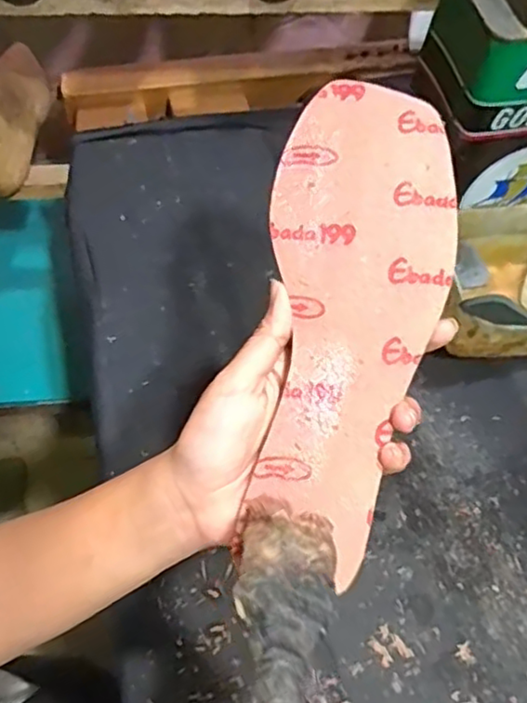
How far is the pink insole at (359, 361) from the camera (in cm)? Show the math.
Edges: (382, 86), (339, 594)
True size ≈ 23.5 cm
Size in the image = √((382 - 339)² + (594 - 86)²) = 510 px
Focal length ≈ 650 px
Distance = focal length × true size / size in the image = 650 × 23.5 / 510 = 30.0 cm
